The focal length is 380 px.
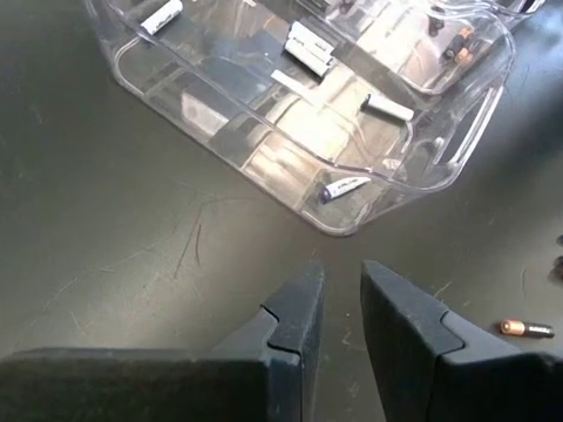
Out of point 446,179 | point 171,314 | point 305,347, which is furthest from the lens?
point 171,314

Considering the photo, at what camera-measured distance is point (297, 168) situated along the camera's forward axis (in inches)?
11.28

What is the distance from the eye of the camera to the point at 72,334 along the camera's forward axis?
0.218 m

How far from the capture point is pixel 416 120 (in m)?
0.329

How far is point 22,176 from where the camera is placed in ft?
0.804

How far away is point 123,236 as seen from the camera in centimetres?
24.4

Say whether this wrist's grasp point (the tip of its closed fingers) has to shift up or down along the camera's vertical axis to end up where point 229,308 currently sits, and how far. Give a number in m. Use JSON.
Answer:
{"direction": "down", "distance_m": 0.041}

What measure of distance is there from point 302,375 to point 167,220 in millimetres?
209

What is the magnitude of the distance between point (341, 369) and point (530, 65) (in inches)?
15.39

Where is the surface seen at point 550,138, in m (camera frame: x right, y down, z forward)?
(0.272, -0.073, 0.364)

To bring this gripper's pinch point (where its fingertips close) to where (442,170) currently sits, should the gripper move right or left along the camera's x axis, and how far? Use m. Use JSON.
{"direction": "right", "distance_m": 0.071}

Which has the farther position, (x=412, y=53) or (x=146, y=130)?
(x=412, y=53)

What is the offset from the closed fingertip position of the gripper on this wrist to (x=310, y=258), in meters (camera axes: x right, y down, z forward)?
(0.003, 0.013, 0.155)

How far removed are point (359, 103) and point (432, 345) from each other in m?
0.289

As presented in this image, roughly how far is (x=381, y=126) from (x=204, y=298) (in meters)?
0.200

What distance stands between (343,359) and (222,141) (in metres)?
0.173

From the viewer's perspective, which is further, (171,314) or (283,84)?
(283,84)

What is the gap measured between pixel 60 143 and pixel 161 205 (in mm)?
77

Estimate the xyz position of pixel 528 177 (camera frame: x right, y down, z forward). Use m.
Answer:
(0.230, -0.031, 0.338)

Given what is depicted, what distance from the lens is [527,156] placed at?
1.141 ft

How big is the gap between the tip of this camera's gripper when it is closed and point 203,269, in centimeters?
15.4

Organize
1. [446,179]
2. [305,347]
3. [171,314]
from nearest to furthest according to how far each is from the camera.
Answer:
[305,347] → [446,179] → [171,314]

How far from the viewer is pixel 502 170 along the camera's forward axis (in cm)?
33.4

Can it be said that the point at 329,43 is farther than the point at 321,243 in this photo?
Yes

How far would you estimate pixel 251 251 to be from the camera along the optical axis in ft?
0.844

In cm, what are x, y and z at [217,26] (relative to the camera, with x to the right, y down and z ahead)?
(-5.3, -15.4, 32.0)

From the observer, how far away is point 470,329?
0.064 metres
